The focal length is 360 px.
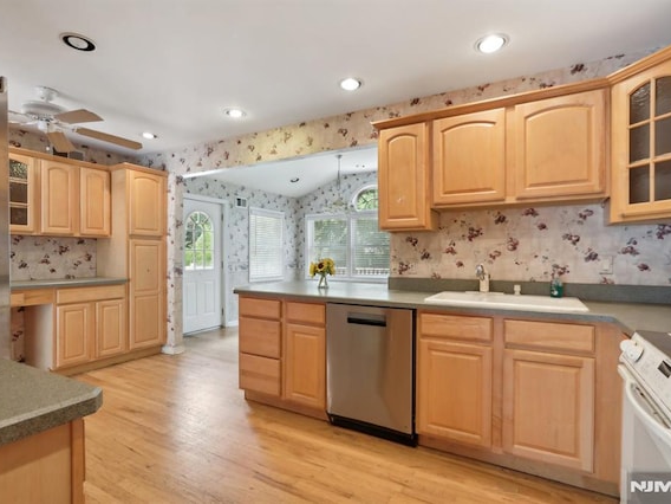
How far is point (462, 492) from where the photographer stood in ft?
6.13

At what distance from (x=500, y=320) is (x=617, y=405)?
24.8 inches

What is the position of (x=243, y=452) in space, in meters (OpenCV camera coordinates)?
(-0.57, 1.23, 2.17)

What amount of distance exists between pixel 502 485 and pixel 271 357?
66.3 inches

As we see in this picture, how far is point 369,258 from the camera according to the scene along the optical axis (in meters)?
6.46

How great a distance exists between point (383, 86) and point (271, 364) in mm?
2267

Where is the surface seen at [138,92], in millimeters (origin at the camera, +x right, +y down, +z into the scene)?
(-1512, -1218, 2680)

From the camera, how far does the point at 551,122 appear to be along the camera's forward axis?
85.2 inches

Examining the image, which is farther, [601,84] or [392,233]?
[392,233]

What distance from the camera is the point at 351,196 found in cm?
652

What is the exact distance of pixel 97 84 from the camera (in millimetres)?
2526

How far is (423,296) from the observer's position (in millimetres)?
2531

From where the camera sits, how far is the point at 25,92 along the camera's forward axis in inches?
103

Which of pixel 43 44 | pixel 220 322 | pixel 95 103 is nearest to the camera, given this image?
pixel 43 44

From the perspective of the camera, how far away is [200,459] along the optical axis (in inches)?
82.3

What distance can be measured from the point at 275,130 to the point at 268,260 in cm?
337

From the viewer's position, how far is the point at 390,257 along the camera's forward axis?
10.0 feet

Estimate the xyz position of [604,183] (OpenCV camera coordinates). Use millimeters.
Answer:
(1521, -385, 2073)

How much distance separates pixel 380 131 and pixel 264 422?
231 centimetres

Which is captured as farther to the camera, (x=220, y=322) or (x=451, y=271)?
(x=220, y=322)

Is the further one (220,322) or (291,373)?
(220,322)

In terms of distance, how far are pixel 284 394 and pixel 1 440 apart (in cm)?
226

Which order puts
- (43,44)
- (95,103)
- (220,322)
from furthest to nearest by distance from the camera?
(220,322) → (95,103) → (43,44)
